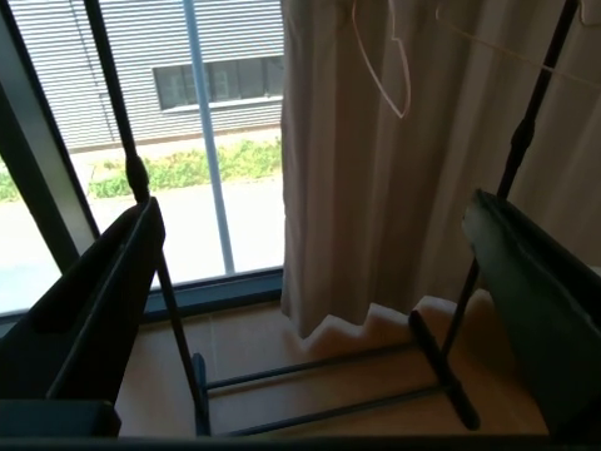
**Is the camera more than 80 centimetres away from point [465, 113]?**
Yes

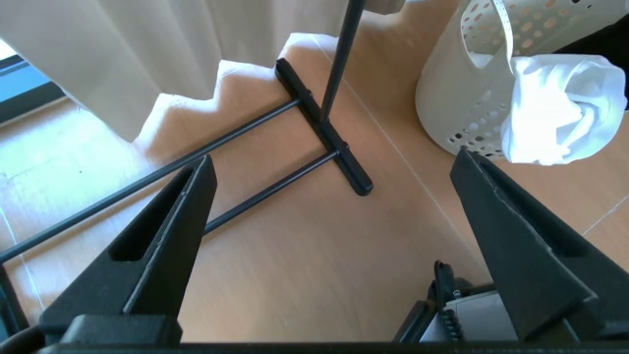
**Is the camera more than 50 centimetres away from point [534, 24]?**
Yes

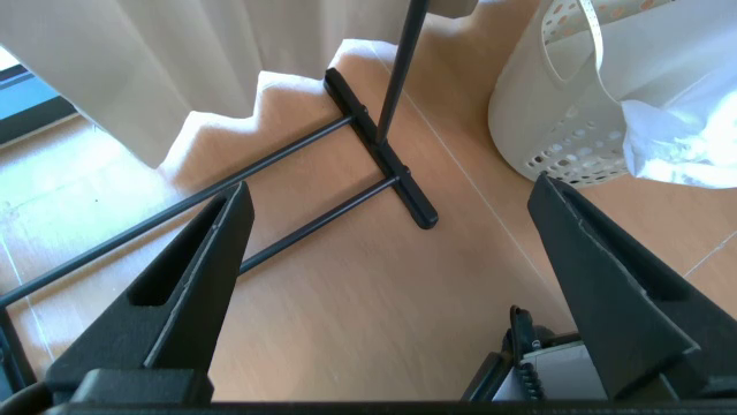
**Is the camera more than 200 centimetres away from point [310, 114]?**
No

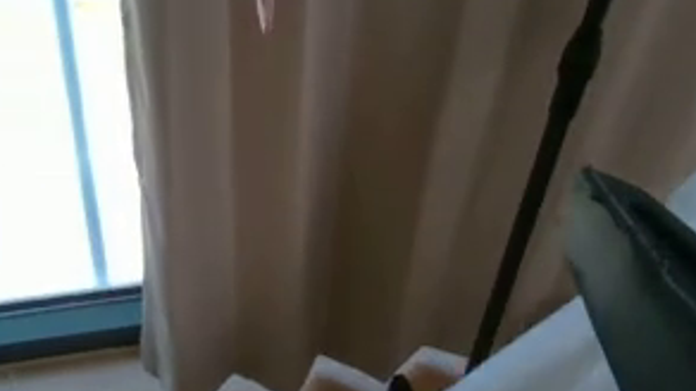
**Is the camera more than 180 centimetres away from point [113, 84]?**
No

